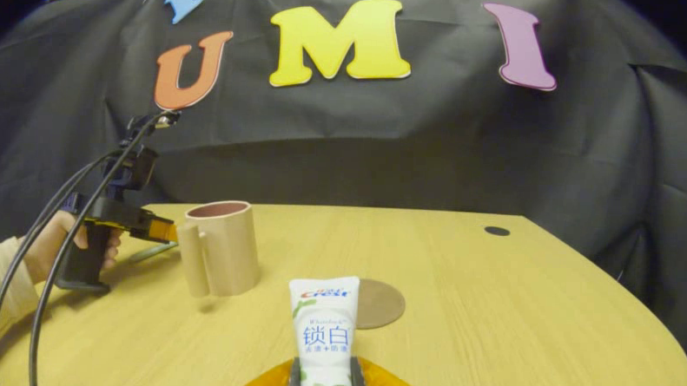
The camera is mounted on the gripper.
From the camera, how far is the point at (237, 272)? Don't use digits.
two hundred seventy-eight millimetres
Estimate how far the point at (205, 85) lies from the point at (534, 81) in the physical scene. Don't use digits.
eight hundred forty-four millimetres
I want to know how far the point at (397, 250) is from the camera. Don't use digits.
four hundred fourteen millimetres
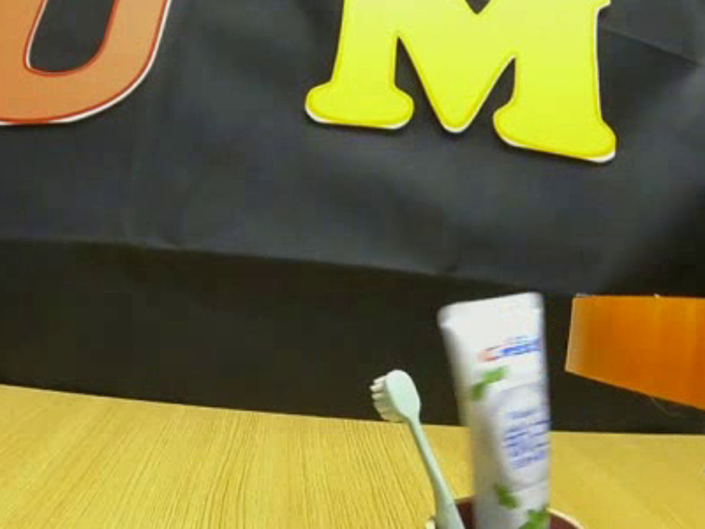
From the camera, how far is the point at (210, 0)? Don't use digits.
five hundred sixty-four millimetres
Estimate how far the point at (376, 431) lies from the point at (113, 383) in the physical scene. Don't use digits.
two hundred eighty-four millimetres
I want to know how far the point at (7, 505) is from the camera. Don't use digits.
two hundred ninety-one millimetres
